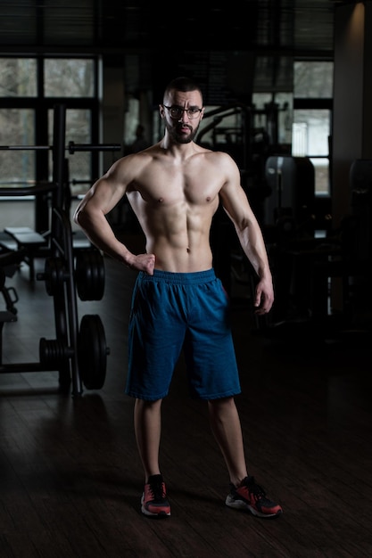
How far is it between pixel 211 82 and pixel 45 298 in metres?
4.49

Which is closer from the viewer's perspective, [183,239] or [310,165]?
[183,239]

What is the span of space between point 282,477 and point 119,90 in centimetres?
903

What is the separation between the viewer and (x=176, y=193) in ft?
9.36

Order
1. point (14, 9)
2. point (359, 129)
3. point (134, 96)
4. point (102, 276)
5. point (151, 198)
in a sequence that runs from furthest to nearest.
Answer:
point (134, 96) > point (14, 9) > point (359, 129) > point (102, 276) > point (151, 198)

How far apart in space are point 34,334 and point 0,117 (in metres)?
6.68

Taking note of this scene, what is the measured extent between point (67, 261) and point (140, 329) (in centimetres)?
165

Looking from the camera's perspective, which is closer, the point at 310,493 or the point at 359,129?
the point at 310,493

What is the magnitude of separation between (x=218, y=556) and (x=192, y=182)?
109 cm

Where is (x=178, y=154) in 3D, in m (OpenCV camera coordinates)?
(-0.02, -0.38, 2.87)

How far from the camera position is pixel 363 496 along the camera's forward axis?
3168 mm

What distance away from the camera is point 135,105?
1168 cm

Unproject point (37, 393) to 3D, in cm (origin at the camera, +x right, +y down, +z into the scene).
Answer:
(-73, 56, 464)

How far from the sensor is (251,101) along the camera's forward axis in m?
11.7

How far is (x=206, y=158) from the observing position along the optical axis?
114 inches

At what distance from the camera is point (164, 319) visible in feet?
9.51

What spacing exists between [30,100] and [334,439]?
30.2 feet

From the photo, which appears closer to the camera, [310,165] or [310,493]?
[310,493]

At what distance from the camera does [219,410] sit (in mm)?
2984

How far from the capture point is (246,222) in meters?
2.96

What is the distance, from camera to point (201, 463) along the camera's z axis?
3.53 metres

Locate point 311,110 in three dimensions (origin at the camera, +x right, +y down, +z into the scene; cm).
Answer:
(180, -241, 1367)

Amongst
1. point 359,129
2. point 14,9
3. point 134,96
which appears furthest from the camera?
point 134,96
